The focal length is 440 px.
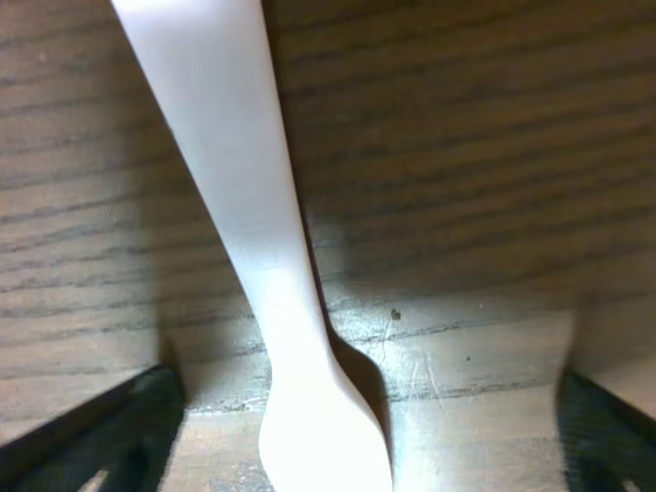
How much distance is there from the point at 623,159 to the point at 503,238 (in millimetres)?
24

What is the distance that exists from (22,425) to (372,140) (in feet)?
0.34

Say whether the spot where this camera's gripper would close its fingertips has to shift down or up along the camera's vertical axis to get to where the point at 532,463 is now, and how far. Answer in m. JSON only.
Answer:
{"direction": "down", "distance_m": 0.018}

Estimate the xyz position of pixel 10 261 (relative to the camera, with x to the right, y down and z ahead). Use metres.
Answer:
(-0.061, 0.003, 0.089)

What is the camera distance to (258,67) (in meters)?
0.07

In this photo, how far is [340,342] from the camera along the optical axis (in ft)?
0.30

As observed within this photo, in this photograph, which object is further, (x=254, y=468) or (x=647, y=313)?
(x=254, y=468)

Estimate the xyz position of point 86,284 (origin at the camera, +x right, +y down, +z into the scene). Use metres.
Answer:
(-0.047, 0.008, 0.090)

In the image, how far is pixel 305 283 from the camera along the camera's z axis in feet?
0.27

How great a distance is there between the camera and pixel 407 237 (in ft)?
0.26

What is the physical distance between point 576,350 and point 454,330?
26 millimetres

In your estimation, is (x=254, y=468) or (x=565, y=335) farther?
(x=254, y=468)

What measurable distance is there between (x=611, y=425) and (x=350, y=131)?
0.07 m

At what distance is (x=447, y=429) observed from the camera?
9.9 cm

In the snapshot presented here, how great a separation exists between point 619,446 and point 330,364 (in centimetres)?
5.2

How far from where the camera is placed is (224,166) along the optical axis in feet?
0.24

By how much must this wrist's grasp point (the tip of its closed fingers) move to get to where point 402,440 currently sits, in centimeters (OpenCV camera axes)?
(1.0, 1.1, 0.7)

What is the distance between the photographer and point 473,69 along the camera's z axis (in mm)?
68

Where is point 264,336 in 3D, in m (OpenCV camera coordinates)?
(-0.012, 0.018, 0.088)

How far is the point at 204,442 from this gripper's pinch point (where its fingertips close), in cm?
4.0

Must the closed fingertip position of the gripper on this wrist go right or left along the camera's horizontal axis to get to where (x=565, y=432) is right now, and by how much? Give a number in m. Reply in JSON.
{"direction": "right", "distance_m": 0.042}

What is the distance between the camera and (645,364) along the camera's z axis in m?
0.09

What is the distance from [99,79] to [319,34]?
36 mm

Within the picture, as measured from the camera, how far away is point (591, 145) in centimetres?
7.1

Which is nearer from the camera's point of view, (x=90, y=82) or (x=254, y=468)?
(x=90, y=82)
